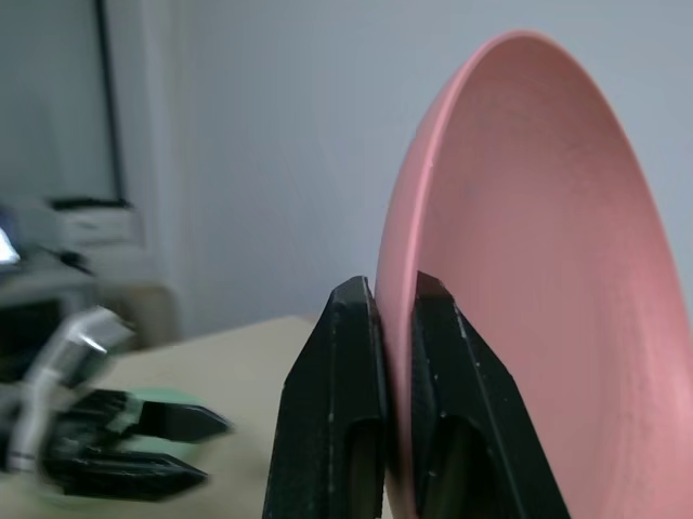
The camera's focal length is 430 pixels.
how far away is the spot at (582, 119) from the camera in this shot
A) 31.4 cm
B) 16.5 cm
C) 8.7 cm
B
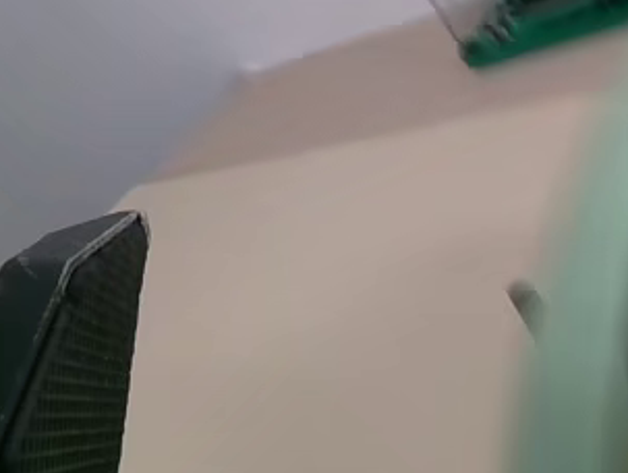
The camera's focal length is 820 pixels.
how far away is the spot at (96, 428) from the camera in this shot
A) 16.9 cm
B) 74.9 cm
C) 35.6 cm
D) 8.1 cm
D
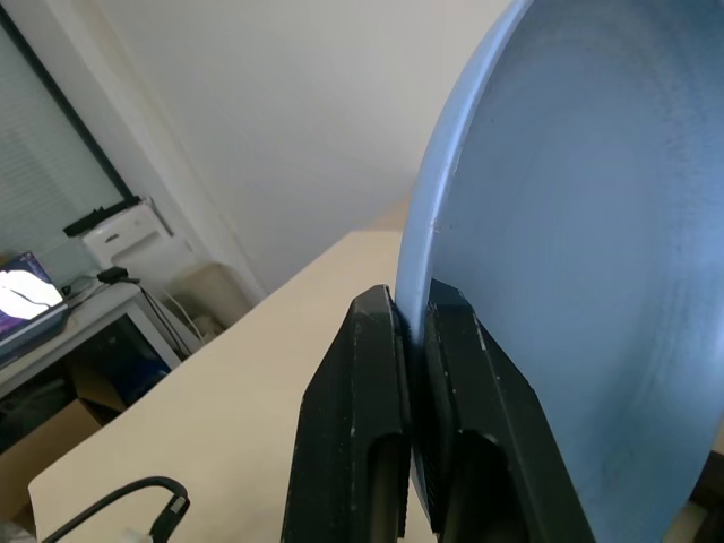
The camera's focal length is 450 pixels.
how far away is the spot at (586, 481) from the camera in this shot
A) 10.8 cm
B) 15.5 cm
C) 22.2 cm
B
